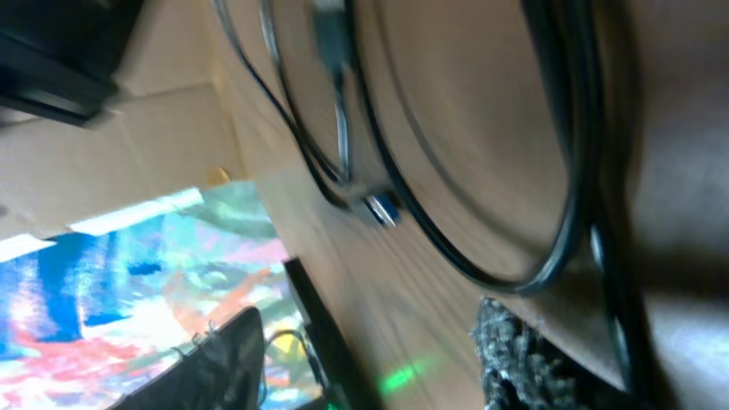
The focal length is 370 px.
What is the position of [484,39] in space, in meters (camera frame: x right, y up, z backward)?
(0.027, 0.036, -0.080)

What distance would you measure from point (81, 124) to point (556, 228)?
0.19m

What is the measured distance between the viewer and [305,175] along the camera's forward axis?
284 mm

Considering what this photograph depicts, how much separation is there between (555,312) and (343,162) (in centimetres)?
12.3

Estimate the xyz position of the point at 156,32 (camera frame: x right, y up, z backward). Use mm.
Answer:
(-331, 277, -593)

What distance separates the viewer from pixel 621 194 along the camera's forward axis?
0.06 m

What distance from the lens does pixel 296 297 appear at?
17.60 inches

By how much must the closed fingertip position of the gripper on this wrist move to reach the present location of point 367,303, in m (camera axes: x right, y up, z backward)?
(0.004, -0.031, -0.149)

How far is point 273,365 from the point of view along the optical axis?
121.2 centimetres

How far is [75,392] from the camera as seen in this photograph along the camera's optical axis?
90.8 cm

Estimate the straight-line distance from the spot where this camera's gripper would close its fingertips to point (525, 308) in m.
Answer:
0.04

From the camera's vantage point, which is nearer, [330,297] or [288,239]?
[330,297]

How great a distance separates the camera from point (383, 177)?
0.15 m

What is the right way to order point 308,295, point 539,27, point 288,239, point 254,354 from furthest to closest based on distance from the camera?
point 288,239 > point 308,295 > point 254,354 > point 539,27

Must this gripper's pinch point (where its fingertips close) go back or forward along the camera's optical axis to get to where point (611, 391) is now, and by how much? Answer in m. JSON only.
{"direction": "back", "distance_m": 0.038}

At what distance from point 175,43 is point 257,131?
31.2 centimetres

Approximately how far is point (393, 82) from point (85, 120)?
135mm

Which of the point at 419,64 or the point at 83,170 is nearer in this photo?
the point at 419,64

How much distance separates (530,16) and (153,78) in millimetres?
700

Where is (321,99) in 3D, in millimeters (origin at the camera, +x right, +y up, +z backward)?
(-20, 54, -191)

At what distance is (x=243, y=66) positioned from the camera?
1.247 ft

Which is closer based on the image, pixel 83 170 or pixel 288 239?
pixel 288 239

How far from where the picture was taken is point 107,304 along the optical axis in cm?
82.0

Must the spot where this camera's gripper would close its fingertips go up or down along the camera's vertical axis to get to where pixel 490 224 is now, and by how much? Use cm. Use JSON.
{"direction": "up", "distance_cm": 2.9}

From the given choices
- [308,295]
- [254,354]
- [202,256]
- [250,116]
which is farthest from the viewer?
[202,256]

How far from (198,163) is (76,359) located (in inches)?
22.59

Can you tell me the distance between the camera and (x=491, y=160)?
0.09 m
